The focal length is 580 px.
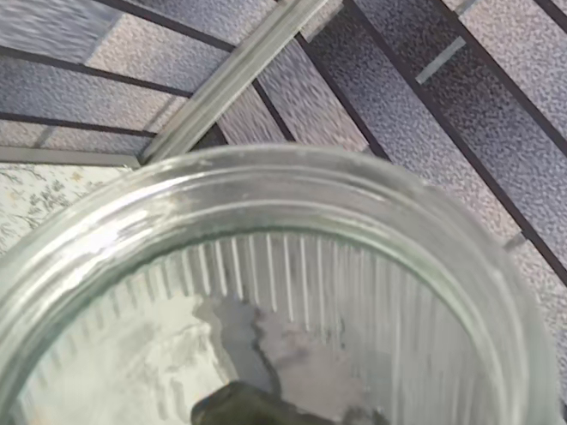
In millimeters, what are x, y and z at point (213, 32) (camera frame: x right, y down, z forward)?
(-92, -227, 741)

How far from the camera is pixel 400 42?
70.2 cm

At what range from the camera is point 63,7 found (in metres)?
0.57

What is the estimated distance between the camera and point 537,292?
63.7 cm

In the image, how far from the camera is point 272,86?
0.81 metres

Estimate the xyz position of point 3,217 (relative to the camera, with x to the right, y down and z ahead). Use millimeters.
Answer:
(-286, 0, 607)

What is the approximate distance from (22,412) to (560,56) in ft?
2.12

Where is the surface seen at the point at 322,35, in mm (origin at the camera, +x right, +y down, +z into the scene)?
(55, -228, 758)

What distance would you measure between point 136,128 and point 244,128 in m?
0.15

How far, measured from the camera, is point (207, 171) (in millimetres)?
107

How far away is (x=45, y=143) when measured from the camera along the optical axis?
29.08 inches

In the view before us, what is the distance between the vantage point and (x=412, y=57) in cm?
69.5

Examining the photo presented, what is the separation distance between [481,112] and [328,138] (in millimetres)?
200

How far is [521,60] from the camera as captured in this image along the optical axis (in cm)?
62.9

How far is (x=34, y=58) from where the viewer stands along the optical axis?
1.990ft
